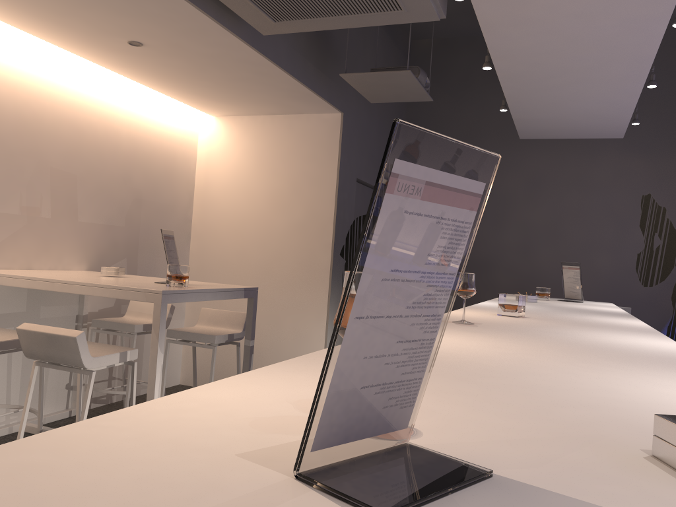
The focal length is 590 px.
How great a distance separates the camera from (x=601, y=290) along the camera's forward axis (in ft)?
20.2

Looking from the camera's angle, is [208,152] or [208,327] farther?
[208,152]

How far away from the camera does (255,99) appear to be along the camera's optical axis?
193 inches

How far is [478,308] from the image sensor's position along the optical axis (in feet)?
10.5

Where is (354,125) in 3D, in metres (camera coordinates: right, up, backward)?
(0.16, 1.19, -5.42)

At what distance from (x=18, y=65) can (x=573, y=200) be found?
5277mm

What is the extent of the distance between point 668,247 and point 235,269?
361cm

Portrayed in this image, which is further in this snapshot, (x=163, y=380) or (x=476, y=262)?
(x=476, y=262)

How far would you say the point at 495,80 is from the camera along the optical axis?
6.64 metres

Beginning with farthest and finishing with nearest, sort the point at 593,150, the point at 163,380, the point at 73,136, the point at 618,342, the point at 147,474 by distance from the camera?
the point at 593,150 → the point at 73,136 → the point at 163,380 → the point at 618,342 → the point at 147,474

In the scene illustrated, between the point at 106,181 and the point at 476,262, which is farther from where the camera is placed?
the point at 476,262

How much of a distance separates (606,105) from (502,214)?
2292mm

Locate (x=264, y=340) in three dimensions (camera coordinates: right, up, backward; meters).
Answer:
(-0.67, -0.80, -5.34)

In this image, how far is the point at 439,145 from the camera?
1.76 ft

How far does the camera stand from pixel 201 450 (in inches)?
24.2

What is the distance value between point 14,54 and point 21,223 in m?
1.10

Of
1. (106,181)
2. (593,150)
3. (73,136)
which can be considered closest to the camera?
(73,136)

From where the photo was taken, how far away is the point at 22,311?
3.97 meters

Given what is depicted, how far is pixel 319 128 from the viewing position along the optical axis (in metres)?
5.22

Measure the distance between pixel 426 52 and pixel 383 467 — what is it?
6.94 meters

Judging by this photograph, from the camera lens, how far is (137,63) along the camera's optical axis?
4.17 m

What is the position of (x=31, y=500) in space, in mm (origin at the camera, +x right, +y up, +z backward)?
(-246, -197, -469)

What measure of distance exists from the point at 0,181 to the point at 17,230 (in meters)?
0.33
